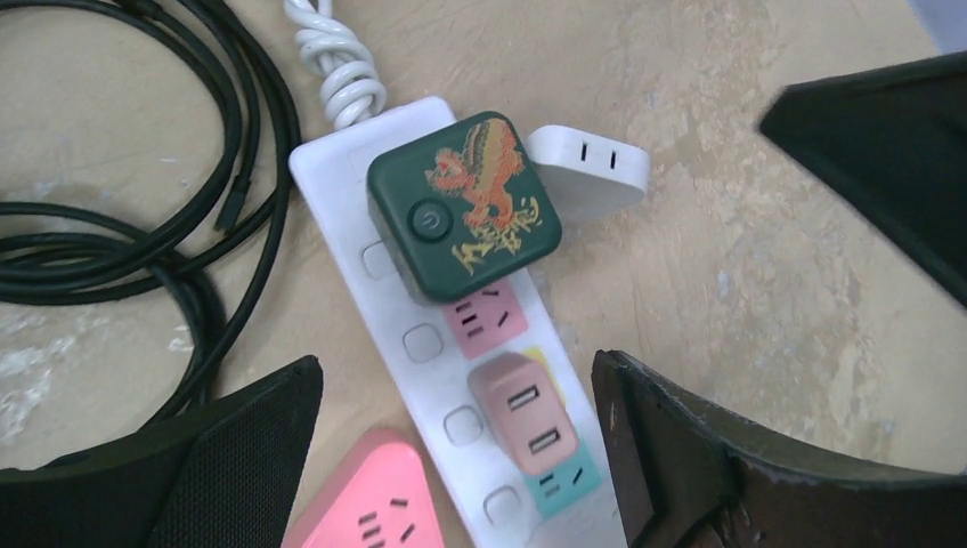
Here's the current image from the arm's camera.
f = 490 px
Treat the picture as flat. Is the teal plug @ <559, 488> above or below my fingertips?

below

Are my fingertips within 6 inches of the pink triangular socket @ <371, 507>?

yes

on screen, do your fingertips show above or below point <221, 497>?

above

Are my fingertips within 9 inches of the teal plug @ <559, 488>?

yes

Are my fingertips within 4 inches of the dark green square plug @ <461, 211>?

yes

